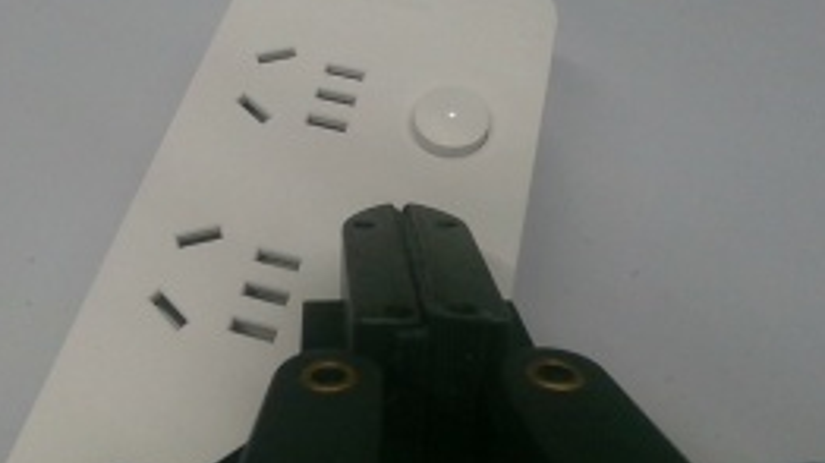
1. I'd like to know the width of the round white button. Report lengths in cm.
1.4 cm
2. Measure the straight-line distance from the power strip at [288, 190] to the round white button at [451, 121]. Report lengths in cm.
3.3 cm
